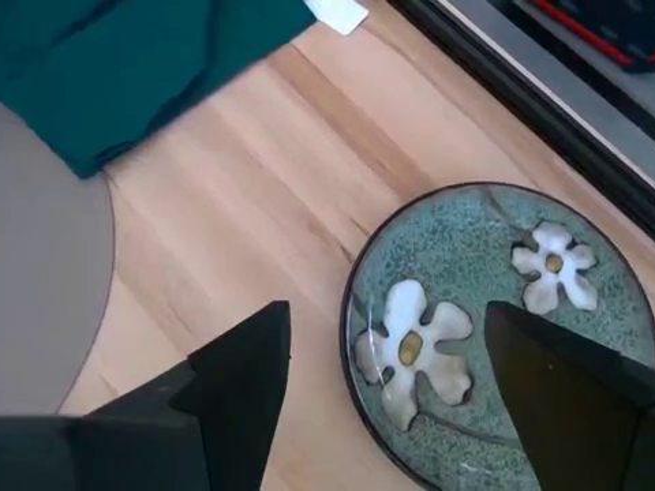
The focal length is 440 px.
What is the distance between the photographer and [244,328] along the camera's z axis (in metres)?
0.089

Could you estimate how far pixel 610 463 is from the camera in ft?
0.204

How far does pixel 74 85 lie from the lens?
0.352m

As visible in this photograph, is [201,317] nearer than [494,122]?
Yes

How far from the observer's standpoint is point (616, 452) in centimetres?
6.1

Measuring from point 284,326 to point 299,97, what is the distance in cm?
29.5

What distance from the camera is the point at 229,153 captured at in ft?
1.115

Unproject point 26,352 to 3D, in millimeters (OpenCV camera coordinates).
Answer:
(-191, 68, 290)

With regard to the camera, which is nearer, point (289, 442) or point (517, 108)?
point (289, 442)

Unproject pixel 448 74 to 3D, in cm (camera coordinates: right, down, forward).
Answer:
(10.3, -14.6, 37.0)

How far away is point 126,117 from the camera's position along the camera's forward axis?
345 mm

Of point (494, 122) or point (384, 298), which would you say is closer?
point (384, 298)

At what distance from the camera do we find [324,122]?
351mm

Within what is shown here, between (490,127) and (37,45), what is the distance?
0.369 m

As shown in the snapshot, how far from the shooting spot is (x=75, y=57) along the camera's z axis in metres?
0.361

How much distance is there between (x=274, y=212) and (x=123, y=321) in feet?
0.409

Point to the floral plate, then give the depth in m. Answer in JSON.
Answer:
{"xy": [464, 257], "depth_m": 0.309}

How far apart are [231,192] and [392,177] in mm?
121
